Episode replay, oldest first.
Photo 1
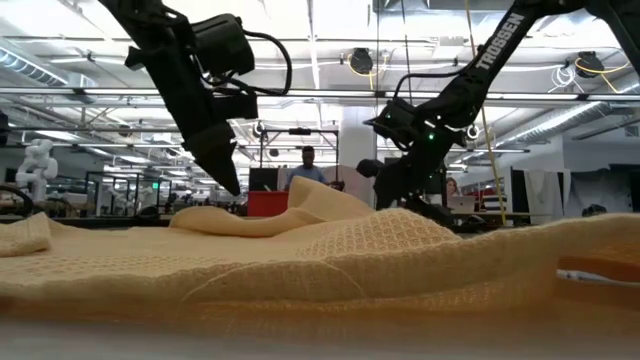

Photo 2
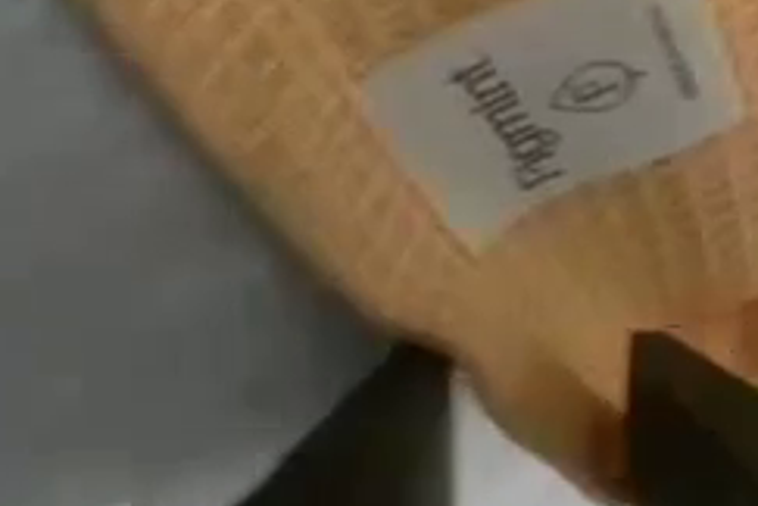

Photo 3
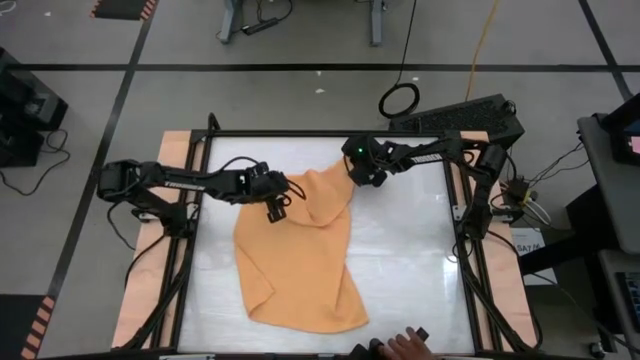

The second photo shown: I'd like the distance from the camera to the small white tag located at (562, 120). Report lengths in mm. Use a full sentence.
The small white tag located at (562, 120) lies at roughly 104 mm from the camera.
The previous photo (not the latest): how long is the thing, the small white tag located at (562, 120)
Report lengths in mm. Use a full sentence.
Measured along its longest side, the small white tag located at (562, 120) is about 36 mm.
